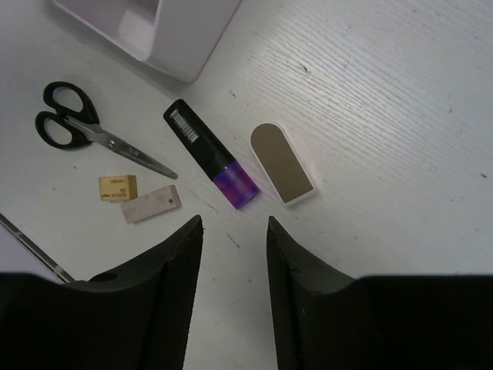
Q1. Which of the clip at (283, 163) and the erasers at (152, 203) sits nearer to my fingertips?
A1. the clip

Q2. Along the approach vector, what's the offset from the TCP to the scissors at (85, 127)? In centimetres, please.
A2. 14.7 cm

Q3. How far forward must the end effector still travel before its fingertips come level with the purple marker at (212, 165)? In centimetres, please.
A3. 9.1 cm

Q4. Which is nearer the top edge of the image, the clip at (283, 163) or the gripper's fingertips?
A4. the clip at (283, 163)

